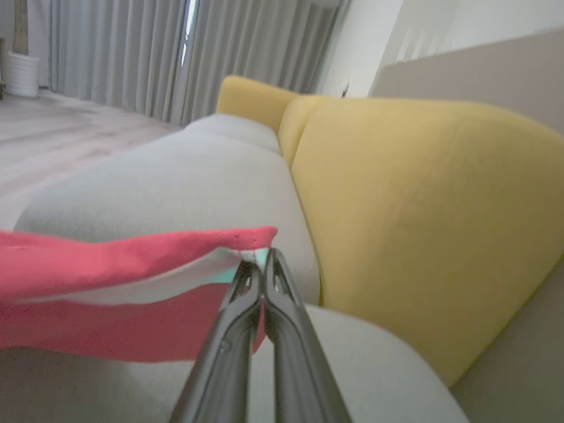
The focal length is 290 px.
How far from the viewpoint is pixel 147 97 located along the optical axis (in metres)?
3.37

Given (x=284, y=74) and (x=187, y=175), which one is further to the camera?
(x=284, y=74)

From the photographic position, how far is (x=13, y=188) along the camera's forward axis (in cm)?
111.1

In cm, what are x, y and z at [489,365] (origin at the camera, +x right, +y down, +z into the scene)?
(38.9, 28.7, 53.6)

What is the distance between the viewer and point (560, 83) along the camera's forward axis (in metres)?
0.60

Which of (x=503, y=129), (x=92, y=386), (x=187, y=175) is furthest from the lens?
(x=187, y=175)

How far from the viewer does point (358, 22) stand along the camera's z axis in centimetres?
232.1

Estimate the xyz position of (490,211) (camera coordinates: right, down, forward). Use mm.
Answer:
(294, 0, 426)

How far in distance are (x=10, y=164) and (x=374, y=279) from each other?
170.2 centimetres

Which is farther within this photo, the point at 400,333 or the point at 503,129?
the point at 400,333

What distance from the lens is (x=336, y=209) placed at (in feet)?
2.14

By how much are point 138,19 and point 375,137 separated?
3594 millimetres

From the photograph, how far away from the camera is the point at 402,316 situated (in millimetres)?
490

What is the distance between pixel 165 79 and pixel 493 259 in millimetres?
3674

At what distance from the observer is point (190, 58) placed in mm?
3275

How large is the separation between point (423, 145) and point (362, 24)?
2.12 m

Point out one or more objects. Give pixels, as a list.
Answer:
- garment (30,265)

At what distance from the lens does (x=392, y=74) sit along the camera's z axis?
146.3 centimetres
